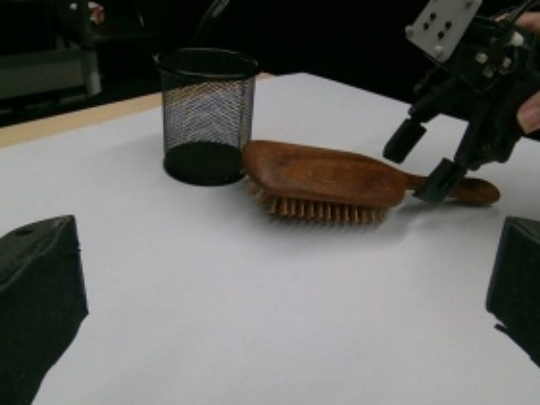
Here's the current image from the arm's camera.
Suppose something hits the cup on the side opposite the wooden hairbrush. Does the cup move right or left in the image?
right

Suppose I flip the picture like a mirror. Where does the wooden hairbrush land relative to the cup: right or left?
left

